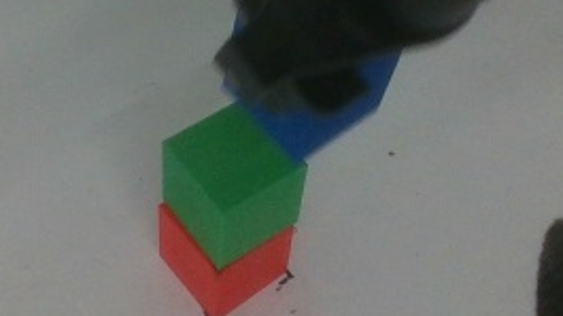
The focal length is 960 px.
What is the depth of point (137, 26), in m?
0.637
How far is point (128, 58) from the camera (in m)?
0.620
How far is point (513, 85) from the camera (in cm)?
60.1
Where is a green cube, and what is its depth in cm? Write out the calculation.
Pixel: (234, 179)
Endpoints: (195, 123), (270, 236)
Size in pixels = sqrt((270 - 195)**2 + (236 - 123)**2) = 136 px
Actual size ~ 6.7 cm
Distance from the camera = focal length * actual size / size in pixels = 960 * 6.7 / 136 = 47.3 cm
